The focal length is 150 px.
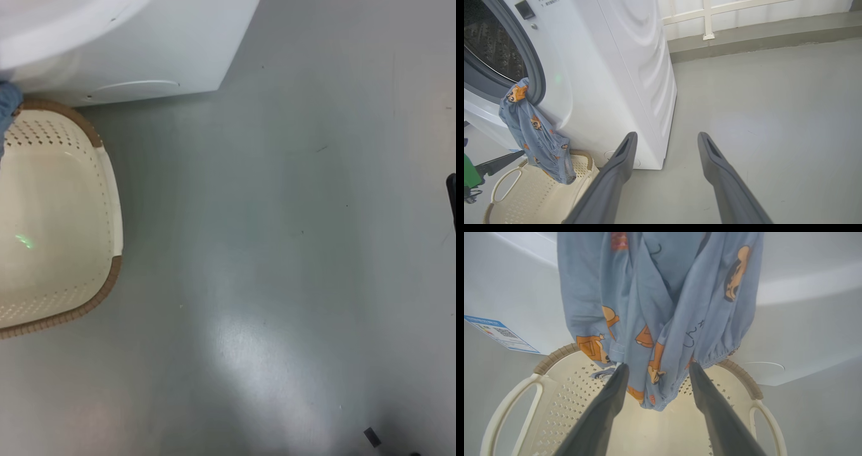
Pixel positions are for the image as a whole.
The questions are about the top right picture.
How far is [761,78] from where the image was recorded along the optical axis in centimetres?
62.5

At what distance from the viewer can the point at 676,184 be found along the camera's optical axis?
0.386 m

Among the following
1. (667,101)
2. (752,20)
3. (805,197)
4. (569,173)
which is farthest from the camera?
(752,20)

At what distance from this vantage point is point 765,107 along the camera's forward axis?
1.652 feet

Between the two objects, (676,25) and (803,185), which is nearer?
(803,185)

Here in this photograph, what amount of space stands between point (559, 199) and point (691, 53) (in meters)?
0.877

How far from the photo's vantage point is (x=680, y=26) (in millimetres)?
919

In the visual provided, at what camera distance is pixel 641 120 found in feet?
1.035

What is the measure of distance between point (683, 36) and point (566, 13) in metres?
0.899

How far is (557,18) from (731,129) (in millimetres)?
483

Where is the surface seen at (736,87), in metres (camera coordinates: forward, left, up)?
(0.619, -0.304, 0.098)

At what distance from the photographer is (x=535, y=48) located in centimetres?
23.2

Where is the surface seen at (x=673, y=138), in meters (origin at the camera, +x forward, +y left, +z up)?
(0.509, -0.036, -0.089)

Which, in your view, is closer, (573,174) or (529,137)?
(529,137)

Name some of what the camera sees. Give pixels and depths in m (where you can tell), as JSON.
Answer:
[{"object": "steel drum", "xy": [492, 46]}, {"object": "washer", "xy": [612, 77], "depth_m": 0.232}, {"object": "grey gasket", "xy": [534, 61], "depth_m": 0.250}]

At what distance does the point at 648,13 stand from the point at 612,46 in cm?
21.3

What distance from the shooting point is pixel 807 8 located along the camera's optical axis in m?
0.794

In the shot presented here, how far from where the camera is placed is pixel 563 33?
7.52 inches
